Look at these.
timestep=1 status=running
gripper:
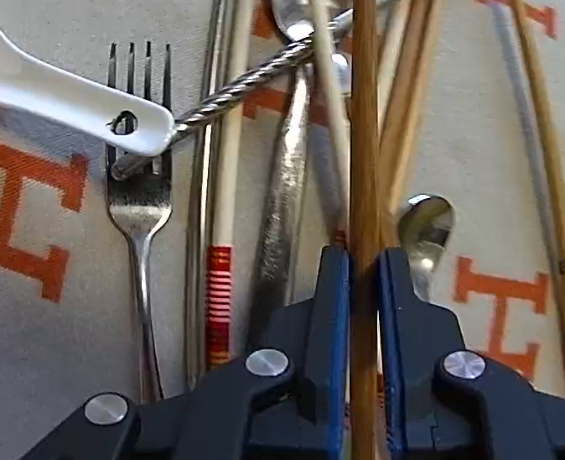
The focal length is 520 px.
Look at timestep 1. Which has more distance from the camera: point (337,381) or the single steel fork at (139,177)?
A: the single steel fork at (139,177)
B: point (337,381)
A
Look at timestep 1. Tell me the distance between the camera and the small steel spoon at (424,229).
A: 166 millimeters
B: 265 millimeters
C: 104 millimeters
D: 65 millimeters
A
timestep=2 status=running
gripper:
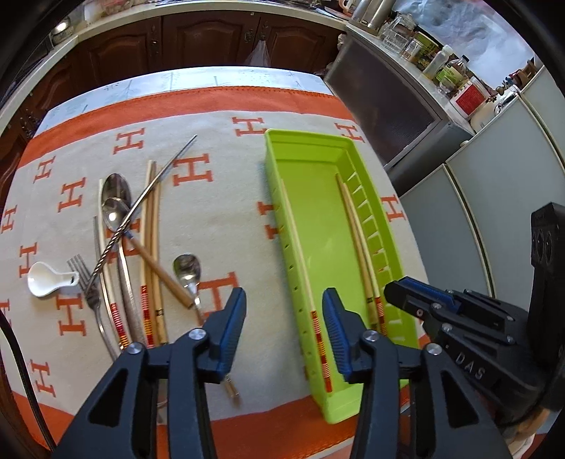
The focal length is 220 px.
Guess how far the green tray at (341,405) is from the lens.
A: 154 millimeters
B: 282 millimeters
A
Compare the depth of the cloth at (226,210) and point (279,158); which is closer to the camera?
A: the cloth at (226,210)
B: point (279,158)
A
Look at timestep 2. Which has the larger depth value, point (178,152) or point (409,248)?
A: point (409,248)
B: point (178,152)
A
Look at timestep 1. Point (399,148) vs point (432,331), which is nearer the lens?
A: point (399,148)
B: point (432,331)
B
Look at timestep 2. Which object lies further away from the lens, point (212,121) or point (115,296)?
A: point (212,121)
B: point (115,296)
A
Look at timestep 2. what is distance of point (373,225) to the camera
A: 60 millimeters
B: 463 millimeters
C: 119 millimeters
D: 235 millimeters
D
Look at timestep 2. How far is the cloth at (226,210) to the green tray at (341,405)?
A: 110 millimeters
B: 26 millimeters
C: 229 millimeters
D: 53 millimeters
C
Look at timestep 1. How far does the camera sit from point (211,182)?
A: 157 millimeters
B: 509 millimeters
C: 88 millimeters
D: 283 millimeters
A
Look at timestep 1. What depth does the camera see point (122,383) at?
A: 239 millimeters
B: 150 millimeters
B
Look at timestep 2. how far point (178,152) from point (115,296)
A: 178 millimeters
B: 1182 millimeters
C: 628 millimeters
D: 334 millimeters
A
